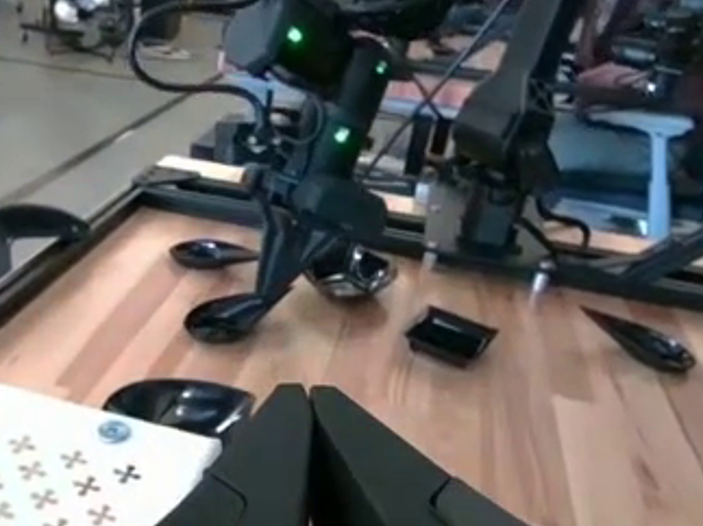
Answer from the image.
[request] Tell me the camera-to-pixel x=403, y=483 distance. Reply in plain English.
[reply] It's roughly 7.3 cm from the lens.
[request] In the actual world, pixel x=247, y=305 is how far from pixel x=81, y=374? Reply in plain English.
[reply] Roughly 14.6 cm in a straight line.
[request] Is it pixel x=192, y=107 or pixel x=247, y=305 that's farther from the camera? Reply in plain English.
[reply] Pixel x=192, y=107 is more distant.
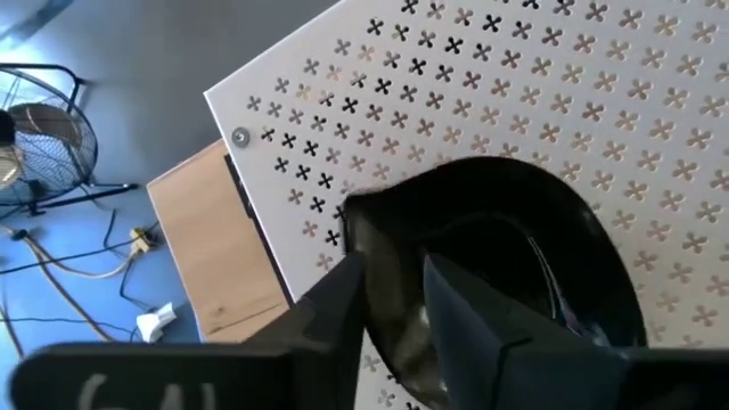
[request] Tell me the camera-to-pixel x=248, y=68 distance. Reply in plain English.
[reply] It's roughly 17.0 cm from the lens.
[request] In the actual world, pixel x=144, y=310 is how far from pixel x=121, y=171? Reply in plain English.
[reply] Roughly 55.6 cm in a straight line.
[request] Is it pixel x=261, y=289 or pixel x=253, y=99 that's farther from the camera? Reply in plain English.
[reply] Pixel x=261, y=289 is more distant.
